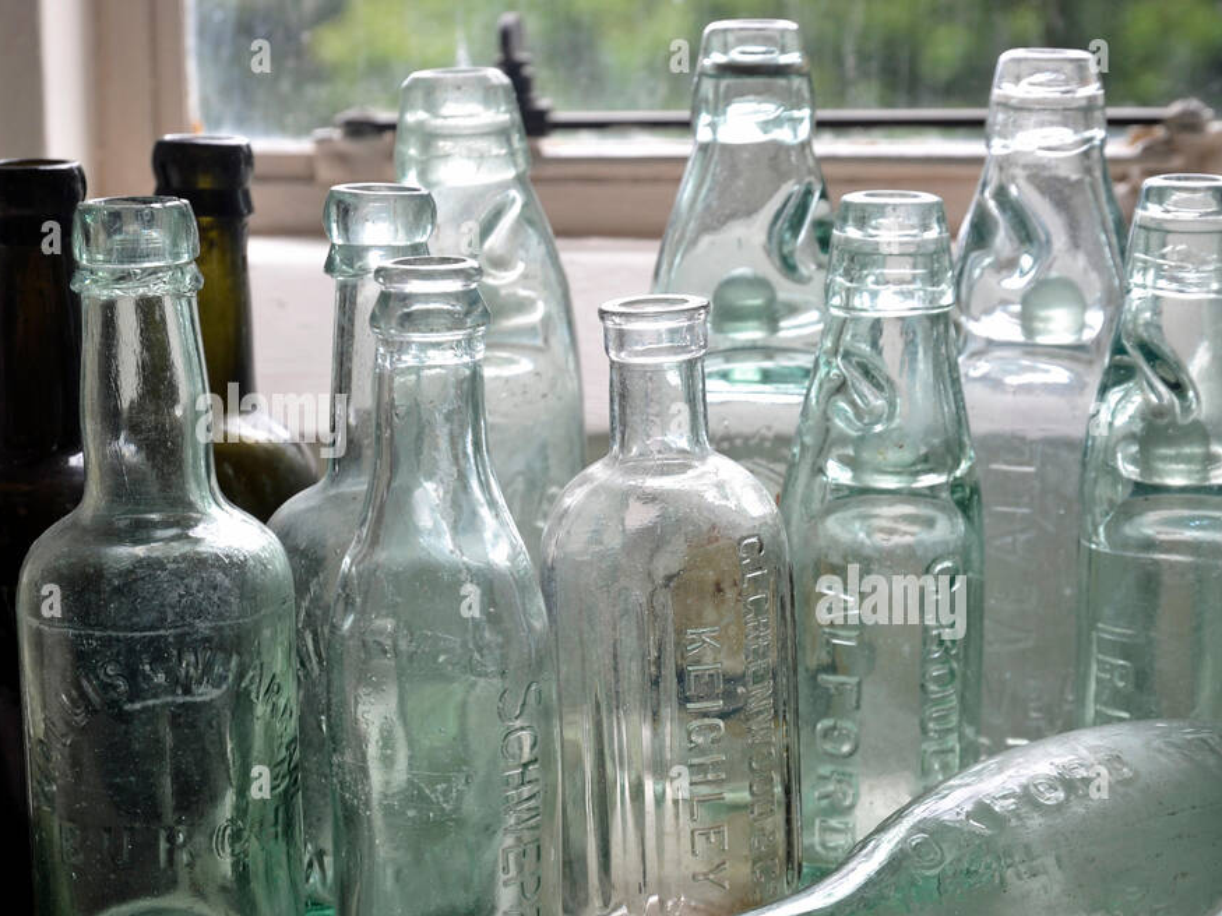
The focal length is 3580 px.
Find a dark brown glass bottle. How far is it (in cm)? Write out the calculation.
Location: (231, 324)
Edges: (194, 134), (271, 517)
Span in pixels = √((271 − 194)² + (517 − 134)²) = 391 px
True span ≈ 10.2 cm
Depth = focal length × true span / span in pixels = 3580 × 10.2 / 391 = 93.4 cm
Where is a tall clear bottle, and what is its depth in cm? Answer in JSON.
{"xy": [437, 708], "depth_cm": 83.4}
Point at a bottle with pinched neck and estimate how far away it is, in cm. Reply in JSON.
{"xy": [340, 499], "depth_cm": 88.7}
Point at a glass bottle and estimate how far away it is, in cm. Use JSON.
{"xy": [961, 894], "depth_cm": 82.7}
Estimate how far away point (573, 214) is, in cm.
123.1
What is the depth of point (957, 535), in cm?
90.9
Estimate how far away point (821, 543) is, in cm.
91.3
